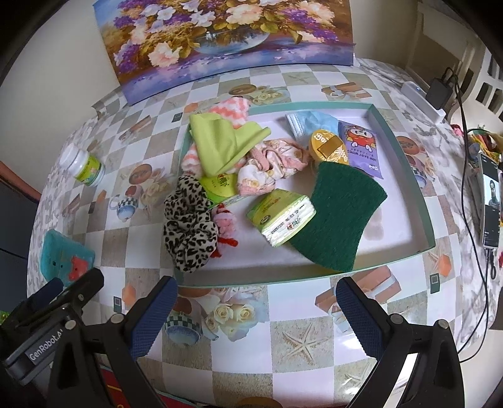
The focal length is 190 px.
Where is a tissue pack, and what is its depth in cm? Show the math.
Position in the image: (281, 217)
Edges: (260, 233), (304, 195)
Size in the image = sqrt((304 - 260)^2 + (233 - 195)^2) = 58 px
Physical size: about 4.6 cm
Distance = focal length * physical size / size in the image = 190 * 4.6 / 58 = 15.1 cm
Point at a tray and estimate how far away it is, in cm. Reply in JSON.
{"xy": [406, 157], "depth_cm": 18.5}
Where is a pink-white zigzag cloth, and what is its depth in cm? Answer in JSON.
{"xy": [233, 108], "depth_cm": 21.5}
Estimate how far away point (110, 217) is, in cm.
26.2
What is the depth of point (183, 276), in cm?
20.9
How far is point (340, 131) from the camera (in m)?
0.23
